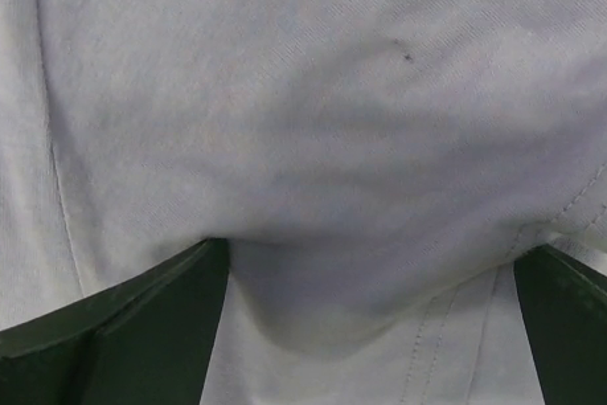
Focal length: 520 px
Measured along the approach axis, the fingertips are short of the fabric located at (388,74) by 0.018 m.
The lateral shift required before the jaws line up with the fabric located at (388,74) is 0.005 m to the right.
